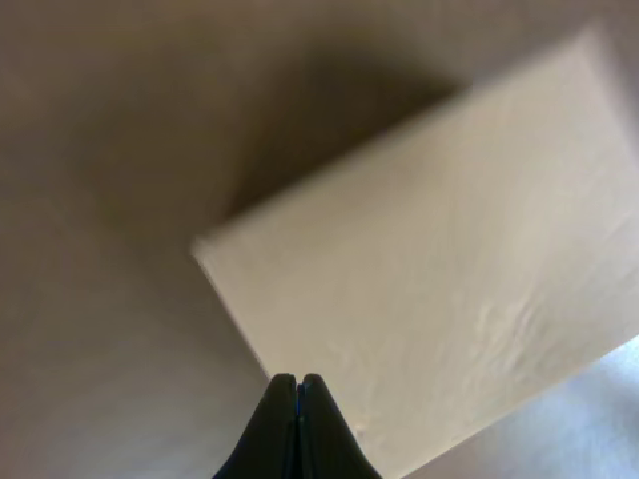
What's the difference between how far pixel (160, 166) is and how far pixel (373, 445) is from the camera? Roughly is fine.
About 8 centimetres.
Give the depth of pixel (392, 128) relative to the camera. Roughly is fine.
About 29 centimetres.
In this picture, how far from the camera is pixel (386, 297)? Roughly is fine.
About 19 centimetres.
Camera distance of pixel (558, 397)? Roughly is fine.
About 32 centimetres.
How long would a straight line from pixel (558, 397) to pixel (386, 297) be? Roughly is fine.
About 22 centimetres.
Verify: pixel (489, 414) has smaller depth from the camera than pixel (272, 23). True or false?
True.
